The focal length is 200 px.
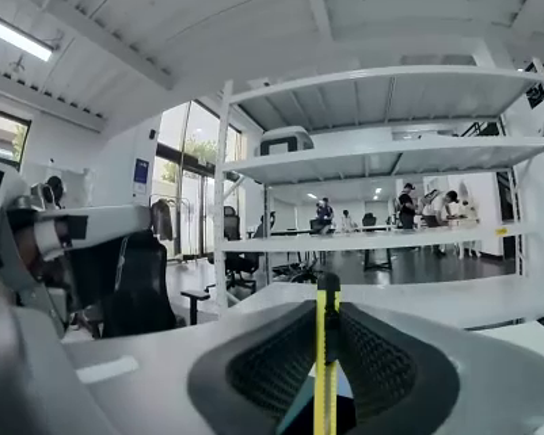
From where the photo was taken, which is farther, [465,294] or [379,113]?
[379,113]

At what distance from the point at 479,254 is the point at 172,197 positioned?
20.930 ft

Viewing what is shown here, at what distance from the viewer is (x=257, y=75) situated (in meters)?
1.773

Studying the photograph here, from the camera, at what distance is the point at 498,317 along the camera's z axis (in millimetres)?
476

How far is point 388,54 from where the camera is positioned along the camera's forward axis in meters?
1.267

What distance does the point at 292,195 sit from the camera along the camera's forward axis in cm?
674.8

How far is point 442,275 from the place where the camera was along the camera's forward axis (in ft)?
6.577

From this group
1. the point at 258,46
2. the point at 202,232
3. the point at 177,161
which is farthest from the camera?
the point at 202,232

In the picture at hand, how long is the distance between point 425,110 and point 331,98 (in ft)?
2.183

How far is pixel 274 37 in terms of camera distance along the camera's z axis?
5.053 ft

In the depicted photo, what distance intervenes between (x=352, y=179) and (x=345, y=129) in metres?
0.417

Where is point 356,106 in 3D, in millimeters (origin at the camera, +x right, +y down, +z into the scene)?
(489, -694, 1086)

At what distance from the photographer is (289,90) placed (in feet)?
3.170

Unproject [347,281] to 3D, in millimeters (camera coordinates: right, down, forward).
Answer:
(970, 864, 2539)

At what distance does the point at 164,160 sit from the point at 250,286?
12.048ft

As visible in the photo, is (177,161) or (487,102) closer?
(487,102)

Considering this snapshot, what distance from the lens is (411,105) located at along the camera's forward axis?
975 mm
